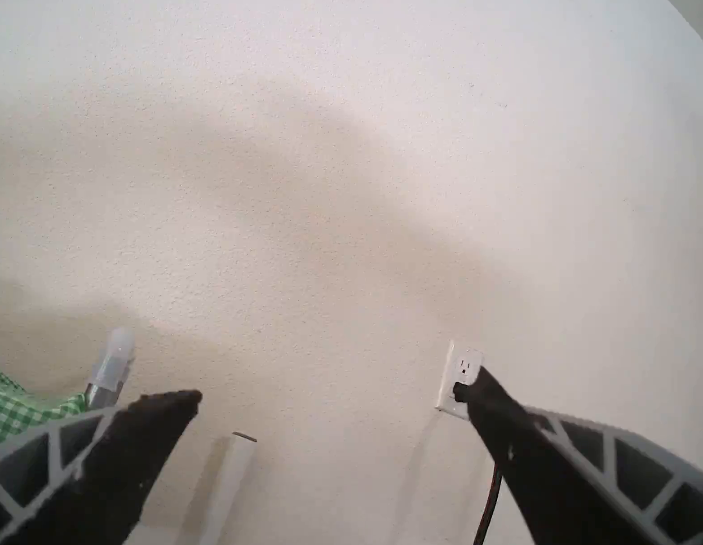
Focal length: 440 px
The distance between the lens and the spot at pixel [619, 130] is 112cm.
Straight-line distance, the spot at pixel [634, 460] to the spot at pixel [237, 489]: 50cm.
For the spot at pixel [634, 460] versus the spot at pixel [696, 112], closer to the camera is the spot at pixel [634, 460].
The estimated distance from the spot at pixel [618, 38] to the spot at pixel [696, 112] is 47cm.
